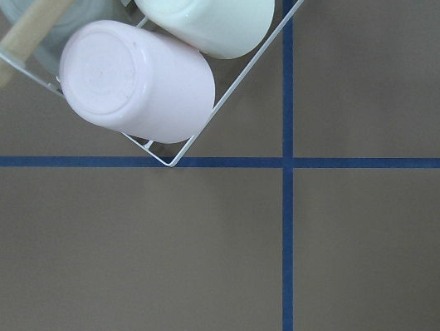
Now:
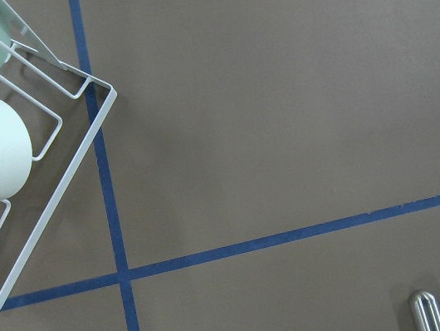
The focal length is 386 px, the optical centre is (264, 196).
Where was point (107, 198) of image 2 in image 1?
[286, 86]
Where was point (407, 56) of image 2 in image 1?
out of view
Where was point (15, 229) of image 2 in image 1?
hidden
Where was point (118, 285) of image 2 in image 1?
[281, 169]
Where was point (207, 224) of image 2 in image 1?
[373, 134]
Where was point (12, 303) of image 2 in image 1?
[185, 162]
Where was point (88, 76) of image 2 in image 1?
out of view
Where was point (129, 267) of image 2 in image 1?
[294, 155]
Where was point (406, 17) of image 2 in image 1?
out of view
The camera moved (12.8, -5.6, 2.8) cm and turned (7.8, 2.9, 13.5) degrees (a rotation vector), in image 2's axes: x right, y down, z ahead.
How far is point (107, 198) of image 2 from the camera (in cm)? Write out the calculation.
In image 1: (286, 86)
Lens distortion: small
Corrected for the turn = (286, 86) rotated by (-7.8, -2.9, -13.5) degrees = (247, 141)
Parallax in x = 247 - 107 = 140 px
Pixels from centre = 247 - 264 = -17 px
Depth = (focal length * move right - pixels from centre * move ahead) / parallax = (386 * 12.8 - (-17) * 2.8) / 140 = (4940.8 - (-47.6)) / 140 = 4988.4 / 140 = 35.6 cm
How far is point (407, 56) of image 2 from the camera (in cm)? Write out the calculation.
In image 1: out of view, so can't triangulate
Depth by eye: about 39.7 cm
